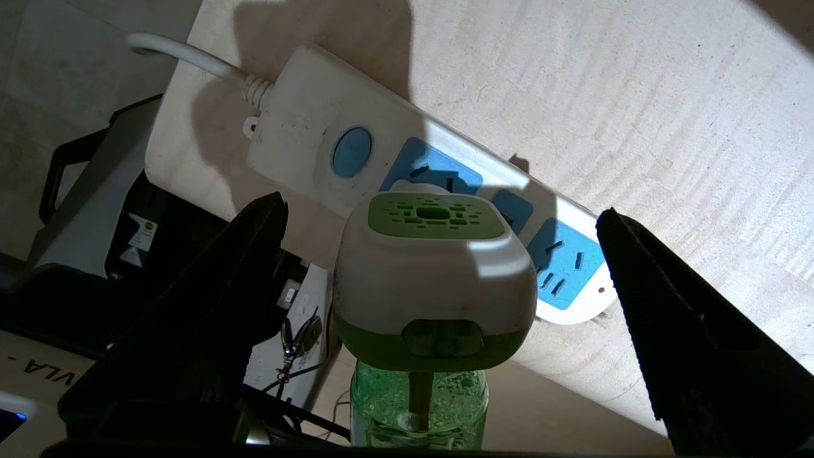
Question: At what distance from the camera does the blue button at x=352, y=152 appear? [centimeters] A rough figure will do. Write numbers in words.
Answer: Sixteen centimetres.

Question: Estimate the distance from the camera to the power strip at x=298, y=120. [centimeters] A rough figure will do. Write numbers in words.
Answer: Sixteen centimetres.

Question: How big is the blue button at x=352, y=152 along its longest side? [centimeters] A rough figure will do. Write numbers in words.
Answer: Two centimetres.

